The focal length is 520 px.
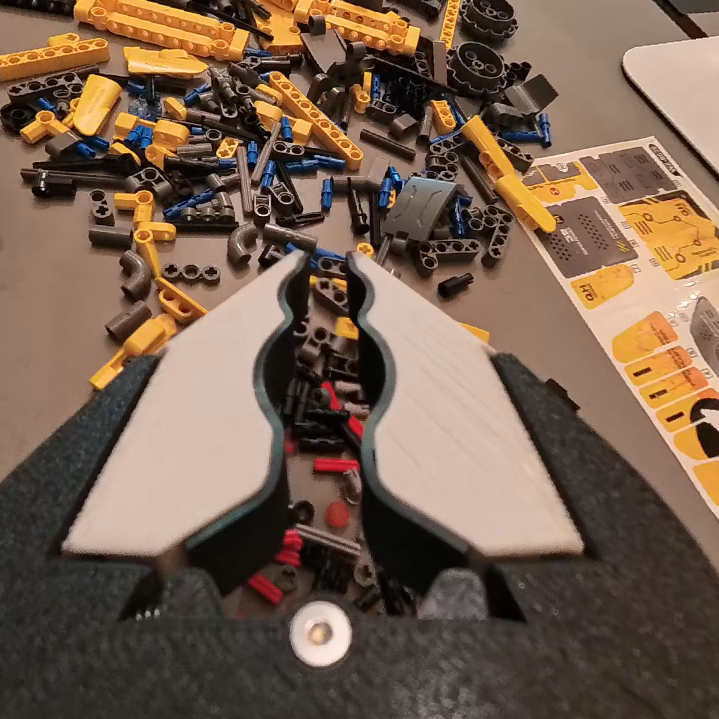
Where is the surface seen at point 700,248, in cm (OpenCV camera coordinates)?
(18.4, -6.4, 28.7)

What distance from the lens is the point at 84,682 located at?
0.167 feet

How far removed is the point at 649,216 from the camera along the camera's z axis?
288 millimetres

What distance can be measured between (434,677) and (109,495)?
0.046 meters

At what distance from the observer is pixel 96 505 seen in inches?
2.74

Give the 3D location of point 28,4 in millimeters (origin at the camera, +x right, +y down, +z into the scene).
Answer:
(-175, -188, 243)

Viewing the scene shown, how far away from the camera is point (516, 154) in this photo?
0.273 meters

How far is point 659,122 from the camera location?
0.328 m

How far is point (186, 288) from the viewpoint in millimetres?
207

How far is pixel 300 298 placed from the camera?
0.126 m

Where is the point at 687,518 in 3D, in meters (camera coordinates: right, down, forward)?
(0.128, 0.060, 0.219)

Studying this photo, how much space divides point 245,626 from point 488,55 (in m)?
0.332

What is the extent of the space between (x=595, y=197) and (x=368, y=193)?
0.132 m

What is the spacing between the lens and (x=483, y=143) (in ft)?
0.868

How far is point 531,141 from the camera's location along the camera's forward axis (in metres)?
0.293
